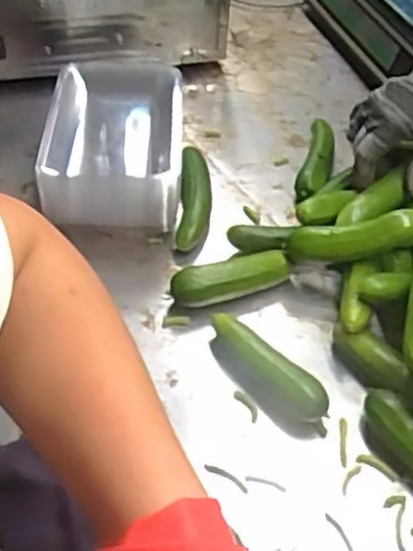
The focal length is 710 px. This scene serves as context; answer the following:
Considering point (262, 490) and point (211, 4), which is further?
point (211, 4)

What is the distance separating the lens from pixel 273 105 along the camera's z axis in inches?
32.81

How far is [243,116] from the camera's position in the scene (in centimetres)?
82.4

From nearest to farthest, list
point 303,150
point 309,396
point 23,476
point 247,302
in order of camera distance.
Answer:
point 23,476 < point 309,396 < point 247,302 < point 303,150

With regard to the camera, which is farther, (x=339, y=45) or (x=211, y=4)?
(x=339, y=45)

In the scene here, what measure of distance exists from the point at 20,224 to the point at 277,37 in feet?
2.27

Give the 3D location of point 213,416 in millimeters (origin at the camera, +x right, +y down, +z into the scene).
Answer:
(5, 105, 546)

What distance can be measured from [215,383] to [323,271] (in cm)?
15.9

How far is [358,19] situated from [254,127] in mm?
221

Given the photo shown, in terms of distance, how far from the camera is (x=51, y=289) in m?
0.35

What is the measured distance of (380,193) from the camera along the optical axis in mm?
642

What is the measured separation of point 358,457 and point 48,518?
21.9 cm

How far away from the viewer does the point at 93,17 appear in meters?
0.81

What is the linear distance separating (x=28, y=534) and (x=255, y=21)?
2.476 feet

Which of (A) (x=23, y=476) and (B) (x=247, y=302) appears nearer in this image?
(A) (x=23, y=476)

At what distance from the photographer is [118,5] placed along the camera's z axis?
2.617 feet

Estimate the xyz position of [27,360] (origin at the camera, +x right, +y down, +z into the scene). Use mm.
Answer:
(-84, 40, 337)

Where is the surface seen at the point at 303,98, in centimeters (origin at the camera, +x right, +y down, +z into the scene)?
(11.8, -21.5, 84.6)

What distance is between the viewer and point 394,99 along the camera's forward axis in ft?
2.05

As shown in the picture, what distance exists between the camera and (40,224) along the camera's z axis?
1.201 feet

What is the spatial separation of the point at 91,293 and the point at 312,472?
24.4cm

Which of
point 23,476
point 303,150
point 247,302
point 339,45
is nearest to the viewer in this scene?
point 23,476

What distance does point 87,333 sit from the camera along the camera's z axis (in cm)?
34.3
